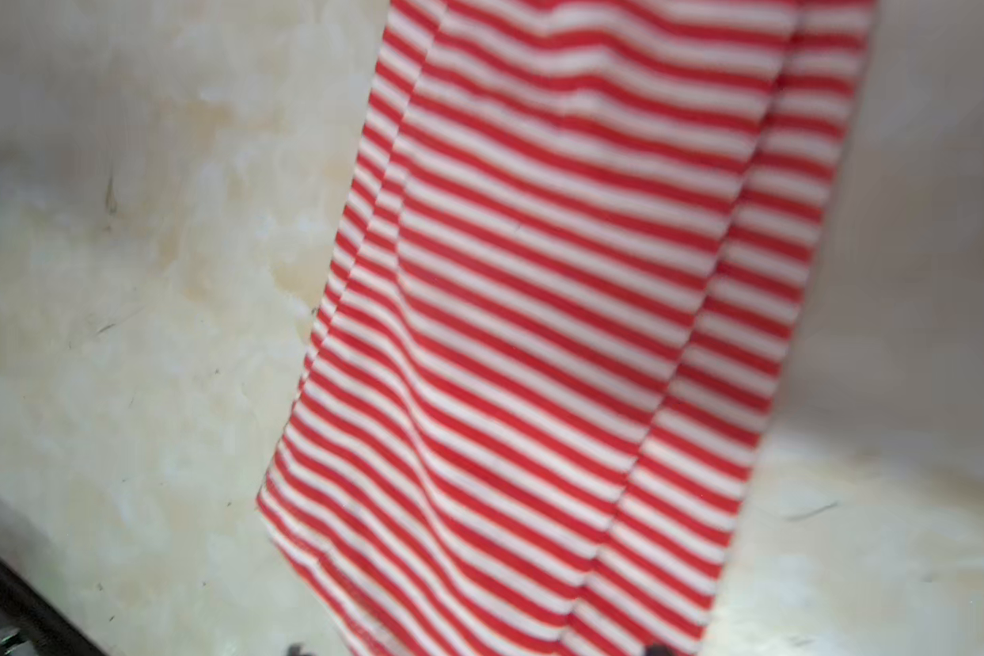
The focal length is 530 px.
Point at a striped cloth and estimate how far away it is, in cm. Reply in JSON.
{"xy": [620, 75], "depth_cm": 16.0}
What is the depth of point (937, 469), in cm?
13.7
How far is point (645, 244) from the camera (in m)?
0.16
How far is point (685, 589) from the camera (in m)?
0.17
